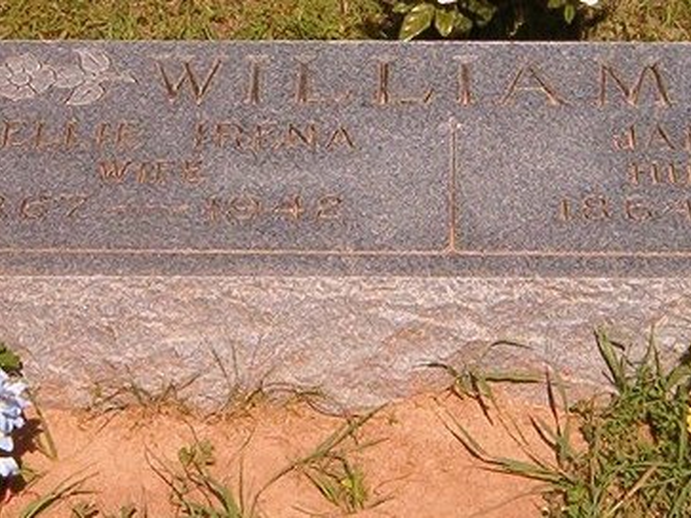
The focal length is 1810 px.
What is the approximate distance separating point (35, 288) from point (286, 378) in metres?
0.52

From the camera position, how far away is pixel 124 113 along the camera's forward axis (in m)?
3.76

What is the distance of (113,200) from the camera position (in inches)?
139

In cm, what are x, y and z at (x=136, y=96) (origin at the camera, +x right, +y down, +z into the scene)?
(-44, -34, 380)

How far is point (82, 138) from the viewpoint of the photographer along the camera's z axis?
370 centimetres

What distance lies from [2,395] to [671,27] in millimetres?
2211

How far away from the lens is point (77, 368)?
11.5 ft

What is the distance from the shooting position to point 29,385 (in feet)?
11.7

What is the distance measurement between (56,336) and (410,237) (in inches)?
27.3

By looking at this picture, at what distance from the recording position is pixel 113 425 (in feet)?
11.8

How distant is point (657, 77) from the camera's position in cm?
380

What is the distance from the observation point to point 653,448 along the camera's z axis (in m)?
3.42

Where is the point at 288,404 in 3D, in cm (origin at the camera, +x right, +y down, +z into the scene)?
(-11, 29, 359)

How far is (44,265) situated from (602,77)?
1.24 m

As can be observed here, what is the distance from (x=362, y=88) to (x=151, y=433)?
2.77 ft

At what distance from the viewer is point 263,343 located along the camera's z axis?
3.45m

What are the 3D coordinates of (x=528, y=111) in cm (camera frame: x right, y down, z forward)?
(38, -30, 372)

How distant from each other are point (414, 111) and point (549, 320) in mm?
604
